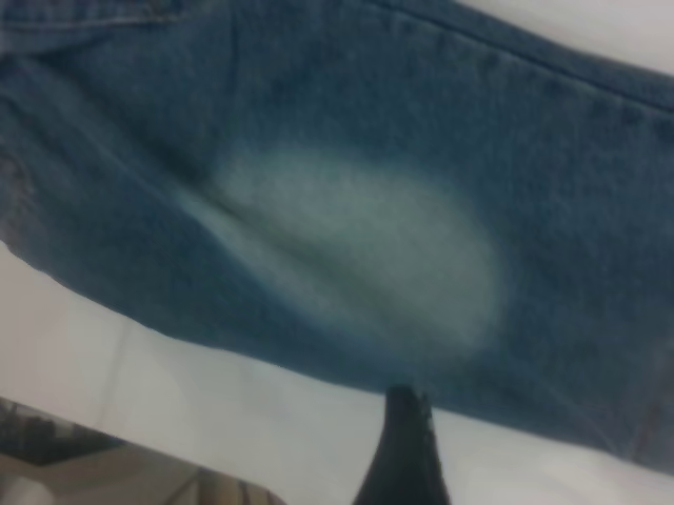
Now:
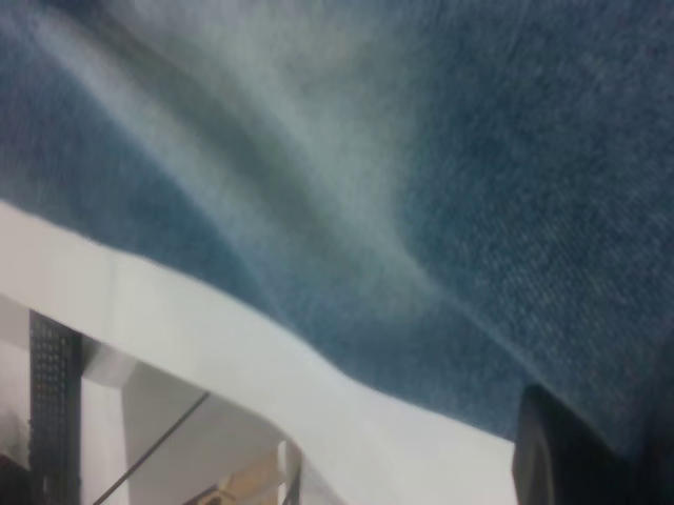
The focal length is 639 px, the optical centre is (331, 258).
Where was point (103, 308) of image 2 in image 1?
[120, 403]
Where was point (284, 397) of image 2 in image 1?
[283, 463]
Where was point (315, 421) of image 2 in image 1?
[307, 480]
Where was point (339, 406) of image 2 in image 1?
[328, 465]
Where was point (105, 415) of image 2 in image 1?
out of view
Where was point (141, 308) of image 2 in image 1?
[159, 400]
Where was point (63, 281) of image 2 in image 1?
[81, 382]
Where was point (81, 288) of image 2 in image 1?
[100, 387]
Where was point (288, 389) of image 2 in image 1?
[286, 456]
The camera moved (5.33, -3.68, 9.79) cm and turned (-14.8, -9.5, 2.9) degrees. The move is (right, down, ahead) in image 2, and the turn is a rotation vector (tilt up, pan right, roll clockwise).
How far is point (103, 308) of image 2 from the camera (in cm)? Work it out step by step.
In image 1: (120, 403)
Lens distortion: small
Corrected for the turn = (120, 403) rotated by (14.8, 9.5, -2.9) degrees = (240, 240)
Disparity in x = 240 - 103 = 137 px
Pixels from centre = 240 - 331 = -91 px
Depth = (focal length * move right - pixels from centre * move ahead) / disparity = (639 * 5.33 - (-91) * 9.79) / 137 = (3405.87 - (-890.89)) / 137 = 4296.76 / 137 = 31.4 cm
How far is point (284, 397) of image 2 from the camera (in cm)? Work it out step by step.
In image 1: (283, 463)
Lens distortion: small
Corrected for the turn = (283, 463) rotated by (14.8, 9.5, -2.9) degrees = (395, 291)
Disparity in x = 395 - 284 = 111 px
Pixels from centre = 395 - 331 = 64 px
Depth = (focal length * move right - pixels from centre * move ahead) / disparity = (639 * 5.33 - 64 * 9.79) / 111 = (3405.87 - 626.56) / 111 = 2779.31 / 111 = 25.0 cm
